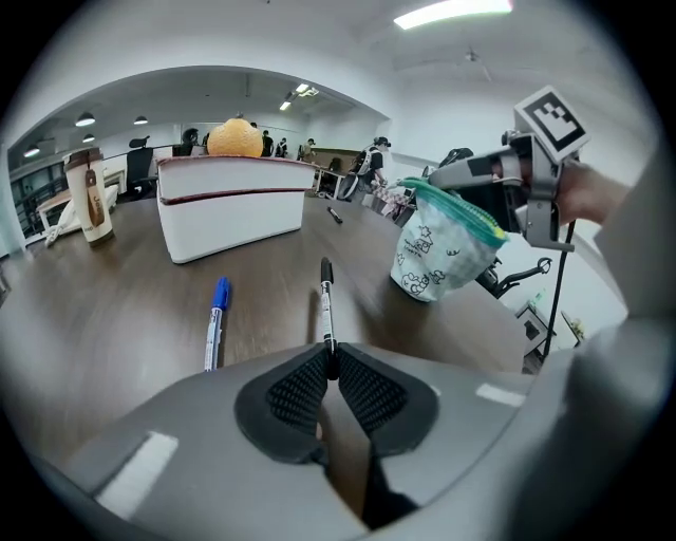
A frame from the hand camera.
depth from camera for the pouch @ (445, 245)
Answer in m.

0.162 meters

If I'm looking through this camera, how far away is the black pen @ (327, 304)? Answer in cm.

13.8 centimeters

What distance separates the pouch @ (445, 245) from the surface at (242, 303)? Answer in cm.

24.2 centimeters

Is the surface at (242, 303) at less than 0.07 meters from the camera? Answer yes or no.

no

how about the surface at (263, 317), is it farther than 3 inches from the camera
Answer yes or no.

yes

